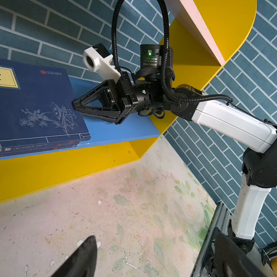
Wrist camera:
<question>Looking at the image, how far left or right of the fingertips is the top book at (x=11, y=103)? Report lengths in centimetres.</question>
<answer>left by 19.6 cm</answer>
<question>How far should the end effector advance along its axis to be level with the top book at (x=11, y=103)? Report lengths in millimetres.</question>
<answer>about 162 mm</answer>
